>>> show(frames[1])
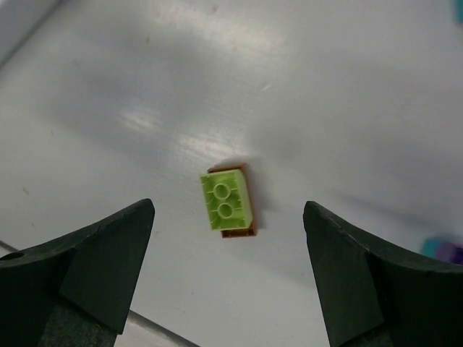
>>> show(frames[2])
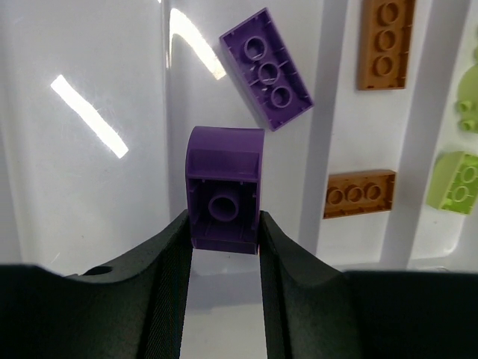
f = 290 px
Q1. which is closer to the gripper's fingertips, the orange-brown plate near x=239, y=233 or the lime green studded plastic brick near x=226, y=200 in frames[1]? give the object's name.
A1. lime green studded plastic brick

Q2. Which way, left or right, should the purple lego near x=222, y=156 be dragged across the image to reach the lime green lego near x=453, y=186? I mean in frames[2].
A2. right

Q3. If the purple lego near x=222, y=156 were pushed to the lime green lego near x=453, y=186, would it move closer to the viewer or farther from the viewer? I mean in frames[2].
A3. farther

